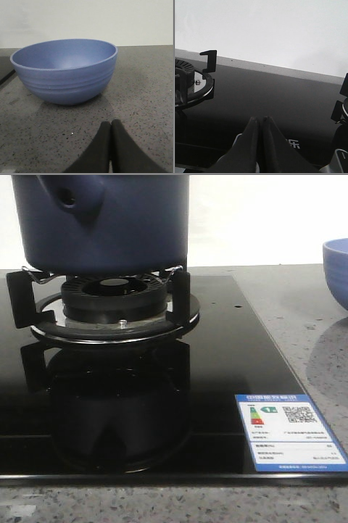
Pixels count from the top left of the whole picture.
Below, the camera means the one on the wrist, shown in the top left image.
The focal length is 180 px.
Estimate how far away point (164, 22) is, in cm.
55.8
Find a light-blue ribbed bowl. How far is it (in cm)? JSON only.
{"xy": [64, 70], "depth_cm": 20.1}
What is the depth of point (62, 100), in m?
0.23
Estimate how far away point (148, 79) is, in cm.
35.1
